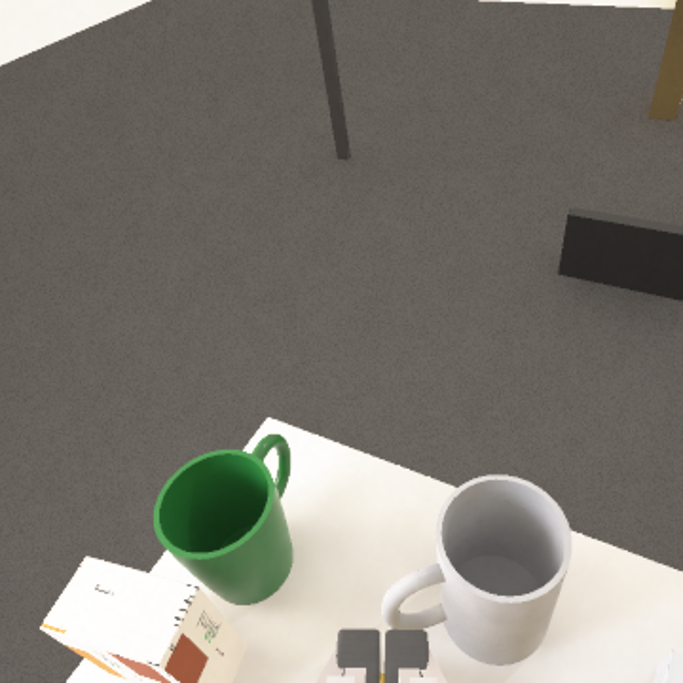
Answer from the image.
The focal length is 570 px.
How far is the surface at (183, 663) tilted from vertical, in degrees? 0°
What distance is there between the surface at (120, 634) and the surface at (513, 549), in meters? 0.235 m
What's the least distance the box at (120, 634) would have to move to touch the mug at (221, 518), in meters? 0.015 m
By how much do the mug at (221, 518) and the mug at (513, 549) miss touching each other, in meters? 0.078 m
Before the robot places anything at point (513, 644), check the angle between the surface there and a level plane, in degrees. 90°
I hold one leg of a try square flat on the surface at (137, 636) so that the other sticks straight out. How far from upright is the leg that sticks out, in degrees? 0°
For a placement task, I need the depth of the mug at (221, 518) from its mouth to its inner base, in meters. 0.085 m
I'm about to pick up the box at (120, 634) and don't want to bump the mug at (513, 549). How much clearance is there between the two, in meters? 0.092 m
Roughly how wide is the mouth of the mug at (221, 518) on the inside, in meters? 0.066 m
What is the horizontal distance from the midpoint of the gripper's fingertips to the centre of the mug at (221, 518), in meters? 0.185 m
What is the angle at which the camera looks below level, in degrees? 44°
